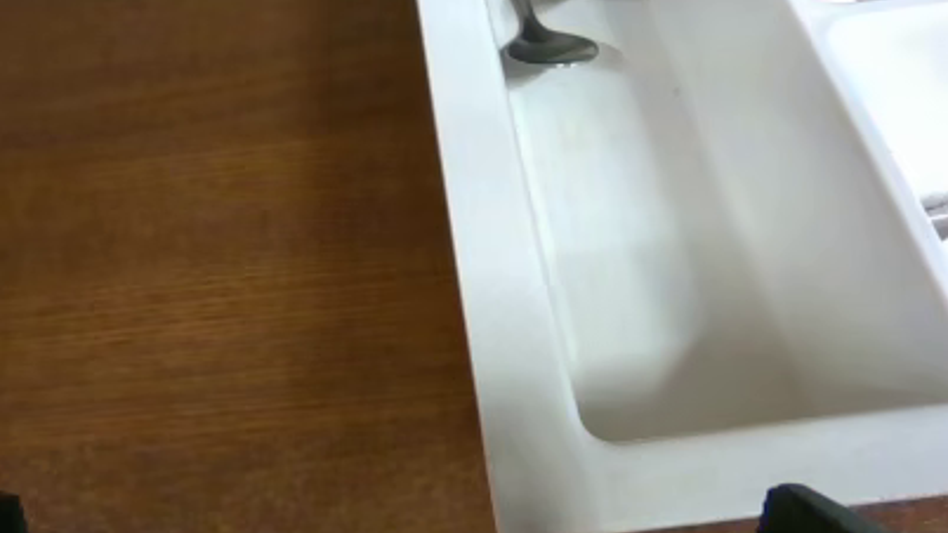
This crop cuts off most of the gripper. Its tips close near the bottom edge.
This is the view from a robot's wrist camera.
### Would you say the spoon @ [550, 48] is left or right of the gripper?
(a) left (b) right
b

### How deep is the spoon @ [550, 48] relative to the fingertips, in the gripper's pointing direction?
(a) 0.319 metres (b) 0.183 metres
b

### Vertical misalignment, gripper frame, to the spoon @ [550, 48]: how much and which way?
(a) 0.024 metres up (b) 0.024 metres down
a

